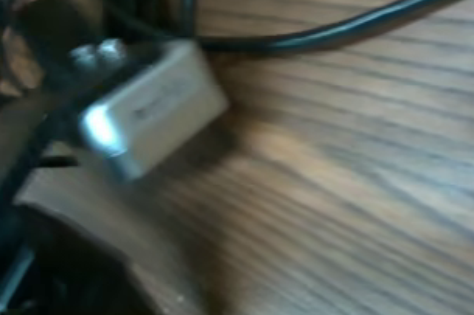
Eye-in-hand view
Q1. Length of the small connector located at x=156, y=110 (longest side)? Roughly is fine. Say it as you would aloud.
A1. Four centimetres.

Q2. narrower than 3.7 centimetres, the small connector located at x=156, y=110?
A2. Yes.

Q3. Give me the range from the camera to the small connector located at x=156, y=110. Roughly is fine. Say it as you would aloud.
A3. Fifteen centimetres.

